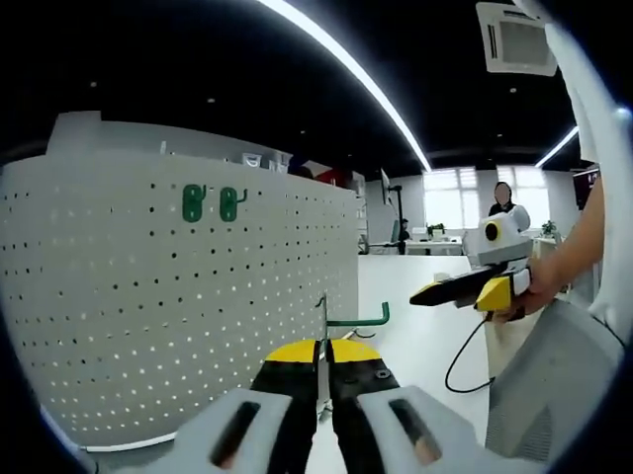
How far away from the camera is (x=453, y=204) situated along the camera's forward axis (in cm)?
477.3

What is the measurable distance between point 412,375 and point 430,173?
234.74 inches

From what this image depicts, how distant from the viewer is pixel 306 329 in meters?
0.370

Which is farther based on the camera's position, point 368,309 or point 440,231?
point 440,231

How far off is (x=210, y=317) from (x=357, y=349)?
0.695 feet

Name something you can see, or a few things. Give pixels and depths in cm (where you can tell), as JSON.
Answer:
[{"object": "white pegboard", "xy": [148, 326], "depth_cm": 15.8}, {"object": "green hook", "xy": [358, 322]}, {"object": "air vent", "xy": [514, 38]}, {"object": "ceiling light strip", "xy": [346, 64], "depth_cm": 148.0}]

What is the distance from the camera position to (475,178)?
446.6 centimetres

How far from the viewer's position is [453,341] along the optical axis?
1.281 feet

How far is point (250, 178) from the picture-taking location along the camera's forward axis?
27.5cm

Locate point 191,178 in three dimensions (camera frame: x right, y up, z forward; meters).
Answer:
(-0.152, 0.075, 0.205)

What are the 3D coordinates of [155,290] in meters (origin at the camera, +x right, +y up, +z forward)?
(-0.179, -0.054, 0.171)

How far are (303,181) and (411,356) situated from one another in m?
0.426

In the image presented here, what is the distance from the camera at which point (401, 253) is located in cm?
227.0

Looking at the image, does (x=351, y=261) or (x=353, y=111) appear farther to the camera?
(x=353, y=111)

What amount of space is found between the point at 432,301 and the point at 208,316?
0.911 ft

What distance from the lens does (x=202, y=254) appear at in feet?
0.726

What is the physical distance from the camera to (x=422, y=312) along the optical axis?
23.41 inches

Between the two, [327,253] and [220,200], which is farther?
[327,253]
